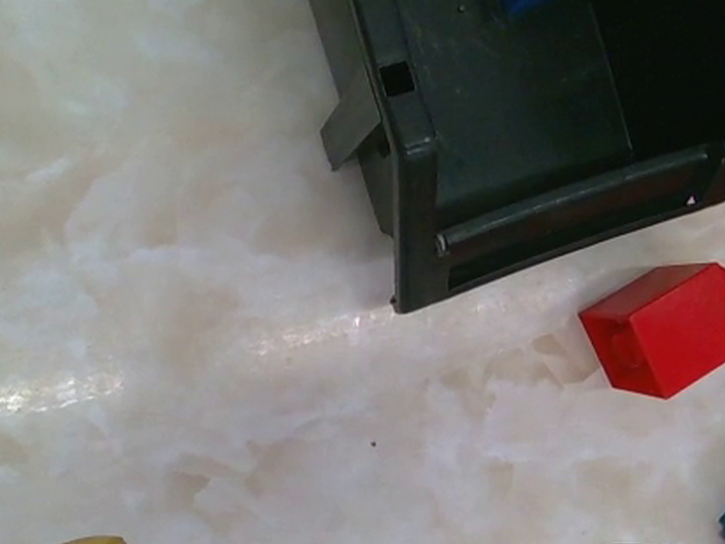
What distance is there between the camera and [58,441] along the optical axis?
8.36 inches

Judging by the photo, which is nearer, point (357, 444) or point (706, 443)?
point (357, 444)

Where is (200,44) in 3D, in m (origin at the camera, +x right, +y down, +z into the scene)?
(-0.052, -0.073, 0.227)

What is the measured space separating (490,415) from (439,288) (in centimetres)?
6.5

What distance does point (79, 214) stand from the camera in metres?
0.217

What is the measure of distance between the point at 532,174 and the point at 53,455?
0.609ft

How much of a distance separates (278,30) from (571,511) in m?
0.198

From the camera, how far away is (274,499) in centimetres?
22.6

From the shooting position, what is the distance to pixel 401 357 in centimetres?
23.7

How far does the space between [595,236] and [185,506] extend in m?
0.158

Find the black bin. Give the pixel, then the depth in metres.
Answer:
(548, 223), 0.209 metres

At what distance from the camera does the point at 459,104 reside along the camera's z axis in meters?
0.243

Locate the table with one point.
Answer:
(74, 250)

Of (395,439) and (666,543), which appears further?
(666,543)

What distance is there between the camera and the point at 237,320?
226 mm

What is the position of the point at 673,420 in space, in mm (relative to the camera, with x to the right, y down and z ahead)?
(118, 56, 259)

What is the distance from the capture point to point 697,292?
0.227m

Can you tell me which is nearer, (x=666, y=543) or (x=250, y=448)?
(x=250, y=448)

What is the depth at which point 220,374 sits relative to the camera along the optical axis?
224 mm
